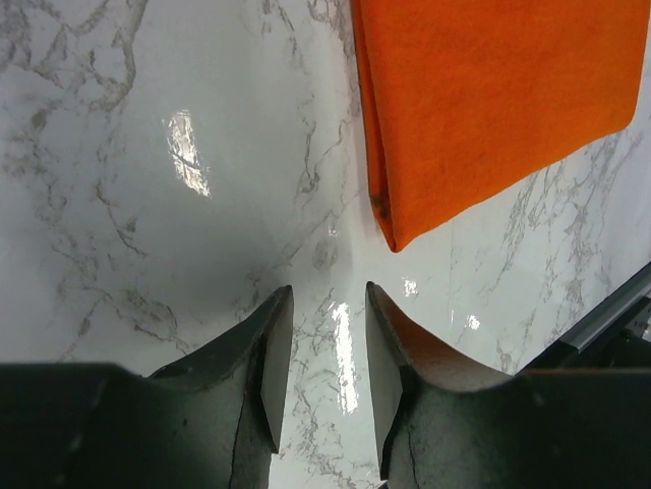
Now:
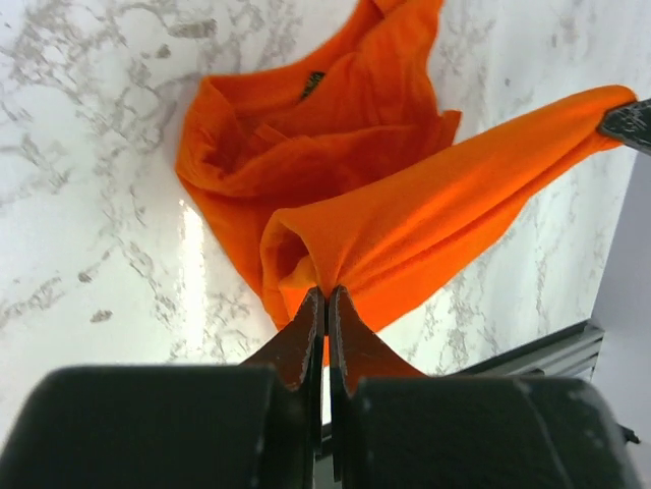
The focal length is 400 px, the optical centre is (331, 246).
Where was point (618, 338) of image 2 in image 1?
out of view
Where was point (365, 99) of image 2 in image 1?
out of view
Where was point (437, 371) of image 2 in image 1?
[554, 333]
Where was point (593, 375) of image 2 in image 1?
out of view
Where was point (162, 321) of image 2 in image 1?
hidden
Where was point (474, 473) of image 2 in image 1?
on the gripper
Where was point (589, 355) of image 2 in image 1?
out of view
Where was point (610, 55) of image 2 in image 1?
out of view
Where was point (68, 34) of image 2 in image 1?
out of view
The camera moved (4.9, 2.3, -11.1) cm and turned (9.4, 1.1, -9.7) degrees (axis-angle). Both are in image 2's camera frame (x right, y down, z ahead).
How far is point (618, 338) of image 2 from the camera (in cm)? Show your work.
Match in image 1: out of view, so can't triangulate
Estimated depth ≈ 67.4 cm
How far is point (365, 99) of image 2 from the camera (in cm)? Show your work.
Match in image 1: out of view, so can't triangulate
Estimated depth ≈ 27.1 cm
